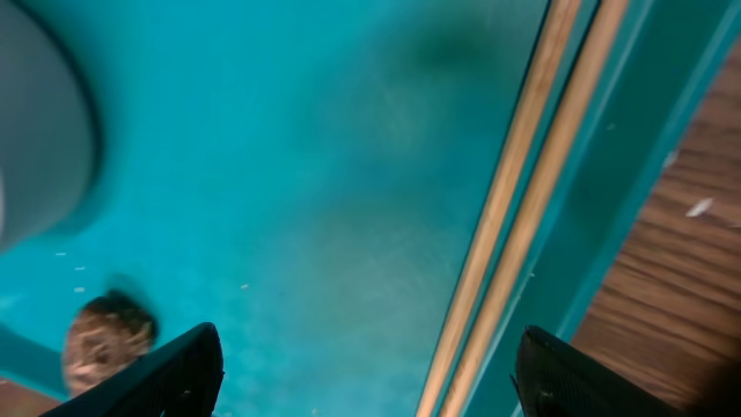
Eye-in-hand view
Move the end effector until it points at the chopsticks at (522, 209) — how far in each direction, sideways and vertical?
A) right: 0.05 meters and up: 0.02 meters B) left: 0.05 meters and up: 0.02 meters
A
